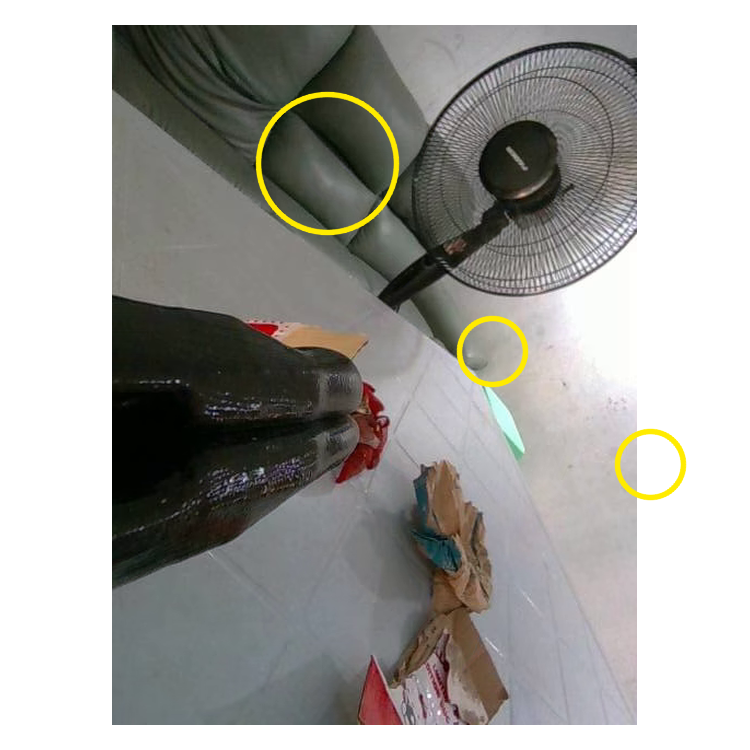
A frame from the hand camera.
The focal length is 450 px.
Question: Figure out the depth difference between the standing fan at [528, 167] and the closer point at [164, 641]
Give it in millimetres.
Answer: around 561 millimeters

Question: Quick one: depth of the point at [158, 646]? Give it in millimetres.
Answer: around 163 millimeters

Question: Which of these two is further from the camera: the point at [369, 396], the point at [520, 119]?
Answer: the point at [520, 119]

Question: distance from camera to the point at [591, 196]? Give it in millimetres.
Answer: around 725 millimeters

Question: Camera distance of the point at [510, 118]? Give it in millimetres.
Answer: around 751 millimeters

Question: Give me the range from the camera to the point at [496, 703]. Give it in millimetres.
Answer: around 306 millimeters

